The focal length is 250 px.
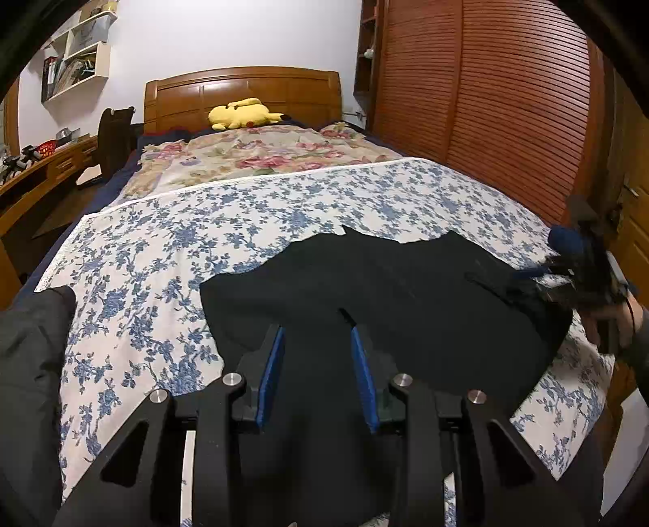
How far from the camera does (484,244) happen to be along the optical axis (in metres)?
0.485

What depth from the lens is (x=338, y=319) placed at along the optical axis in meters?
0.271

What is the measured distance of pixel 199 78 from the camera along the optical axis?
3.835ft

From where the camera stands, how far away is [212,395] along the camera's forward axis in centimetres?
6.8

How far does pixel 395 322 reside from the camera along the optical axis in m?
0.274

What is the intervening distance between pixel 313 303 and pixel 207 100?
5.573 feet

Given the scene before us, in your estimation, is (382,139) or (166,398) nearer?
(166,398)

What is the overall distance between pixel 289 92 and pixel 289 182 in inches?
50.77

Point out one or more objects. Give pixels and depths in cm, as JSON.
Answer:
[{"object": "dark garment", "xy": [385, 292], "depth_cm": 31.5}, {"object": "blue-flowered sheet", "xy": [162, 251], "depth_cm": 37.1}]

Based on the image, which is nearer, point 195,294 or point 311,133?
point 195,294

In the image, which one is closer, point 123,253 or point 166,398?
point 166,398

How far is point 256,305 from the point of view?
0.891ft

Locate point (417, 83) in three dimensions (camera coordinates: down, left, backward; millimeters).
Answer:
(-1031, -543, -992)

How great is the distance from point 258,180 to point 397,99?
1.127 m

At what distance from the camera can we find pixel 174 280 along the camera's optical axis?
0.321m

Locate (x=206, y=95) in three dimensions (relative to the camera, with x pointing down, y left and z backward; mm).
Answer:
(-1184, 740, -1241)

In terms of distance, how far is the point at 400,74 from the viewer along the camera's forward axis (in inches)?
42.39

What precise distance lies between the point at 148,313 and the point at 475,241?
631mm
